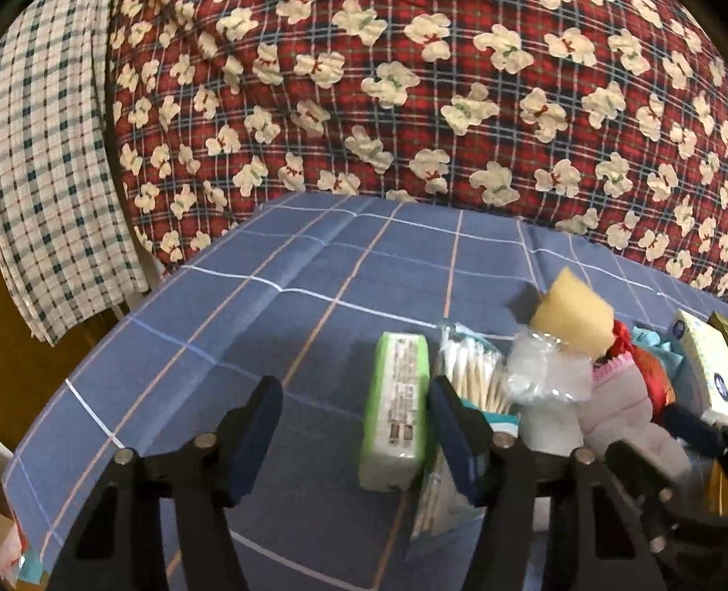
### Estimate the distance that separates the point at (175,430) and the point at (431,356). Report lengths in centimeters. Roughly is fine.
Approx. 17 centimeters.

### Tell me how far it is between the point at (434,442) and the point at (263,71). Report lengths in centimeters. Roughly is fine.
Approx. 51 centimeters.

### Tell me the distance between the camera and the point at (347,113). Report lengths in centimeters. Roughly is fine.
Approx. 37 centimeters.

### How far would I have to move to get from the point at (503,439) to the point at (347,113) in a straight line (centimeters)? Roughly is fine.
Approx. 43 centimeters.

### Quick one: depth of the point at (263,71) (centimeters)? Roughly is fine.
Approx. 34 centimeters.

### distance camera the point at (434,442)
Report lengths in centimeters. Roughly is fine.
Approx. 11 centimeters.

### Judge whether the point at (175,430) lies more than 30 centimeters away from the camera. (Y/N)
N.

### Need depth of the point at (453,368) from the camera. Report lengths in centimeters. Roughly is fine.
Approx. 14 centimeters.

